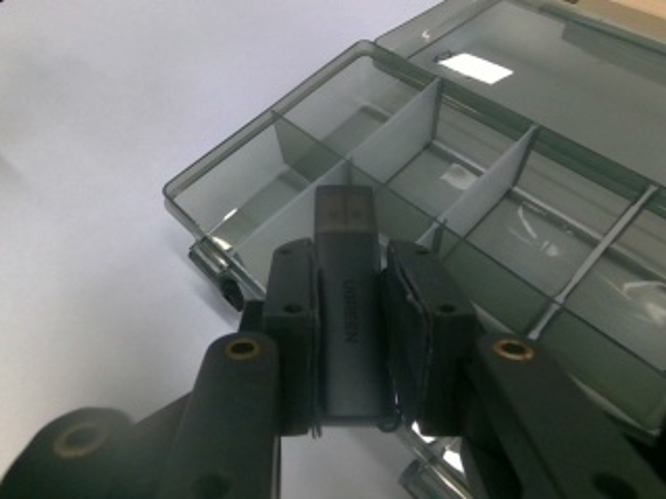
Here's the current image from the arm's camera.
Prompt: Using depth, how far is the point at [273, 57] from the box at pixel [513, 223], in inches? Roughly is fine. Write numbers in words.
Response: Seven inches

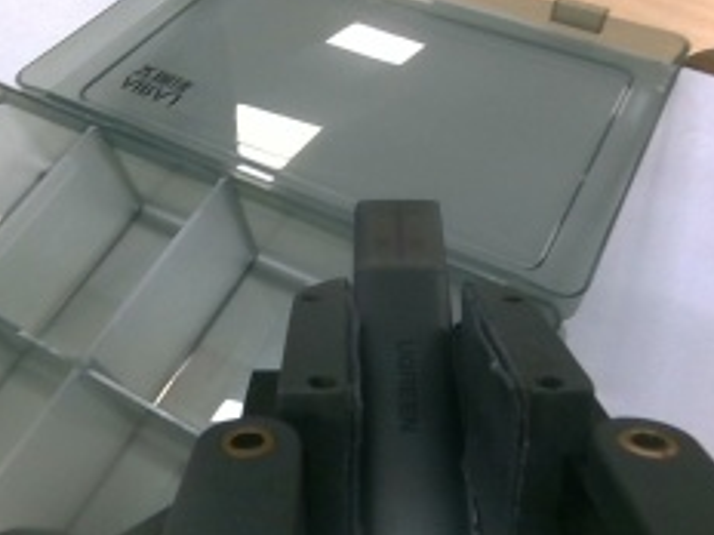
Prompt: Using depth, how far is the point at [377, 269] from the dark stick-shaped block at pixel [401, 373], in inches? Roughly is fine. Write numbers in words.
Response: One inch

